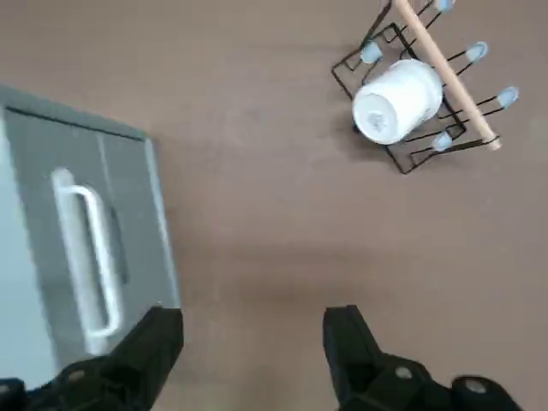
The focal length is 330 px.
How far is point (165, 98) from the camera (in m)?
0.591
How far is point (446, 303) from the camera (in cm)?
61.6
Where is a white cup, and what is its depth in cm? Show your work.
Pixel: (404, 98)
Edges: (379, 76), (415, 126)
Size in pixels = √((415 − 379)² + (126 − 76)²) = 62 px
Physical size ≈ 8.2 cm
Distance = focal length × physical size / size in pixels = 330 × 8.2 / 62 = 43.6 cm
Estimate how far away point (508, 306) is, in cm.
61.3
